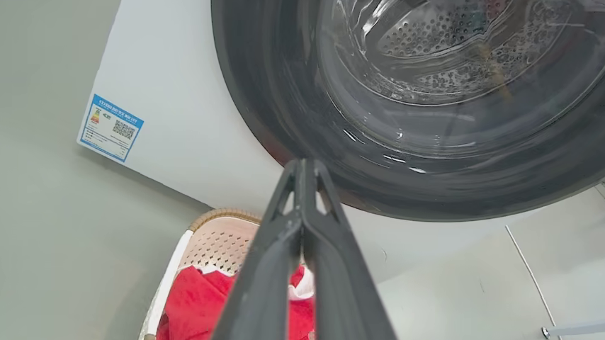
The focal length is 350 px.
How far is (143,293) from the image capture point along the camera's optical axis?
48.2cm

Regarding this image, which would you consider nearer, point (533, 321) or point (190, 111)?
point (190, 111)

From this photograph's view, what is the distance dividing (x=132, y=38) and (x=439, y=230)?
50.4 centimetres

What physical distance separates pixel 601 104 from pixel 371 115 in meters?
0.241

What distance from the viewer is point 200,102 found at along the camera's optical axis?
0.423 metres

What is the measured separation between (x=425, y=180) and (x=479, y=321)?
0.772 meters

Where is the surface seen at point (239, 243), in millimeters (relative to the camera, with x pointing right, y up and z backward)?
(-95, -110, -524)

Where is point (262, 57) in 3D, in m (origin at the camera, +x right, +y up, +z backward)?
(-0.040, 0.115, -0.347)

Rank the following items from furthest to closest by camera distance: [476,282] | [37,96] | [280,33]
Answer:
[476,282]
[37,96]
[280,33]

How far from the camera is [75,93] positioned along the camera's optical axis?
0.573 m

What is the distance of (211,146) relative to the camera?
0.476m

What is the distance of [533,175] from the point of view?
422mm

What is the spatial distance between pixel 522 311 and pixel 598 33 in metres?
1.160

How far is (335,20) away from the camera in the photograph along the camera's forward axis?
350mm

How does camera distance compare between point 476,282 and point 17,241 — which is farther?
point 476,282

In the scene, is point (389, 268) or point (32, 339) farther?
point (389, 268)

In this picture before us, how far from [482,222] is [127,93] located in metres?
0.533

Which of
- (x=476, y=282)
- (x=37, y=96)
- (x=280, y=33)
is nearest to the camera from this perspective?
(x=280, y=33)

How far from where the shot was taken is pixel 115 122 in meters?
0.470

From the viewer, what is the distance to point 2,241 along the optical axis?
41.2 cm

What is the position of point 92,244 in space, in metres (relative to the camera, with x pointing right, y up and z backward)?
(-0.292, -0.104, -0.476)

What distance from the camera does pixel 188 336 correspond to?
0.407m

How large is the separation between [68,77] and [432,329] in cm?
94.6
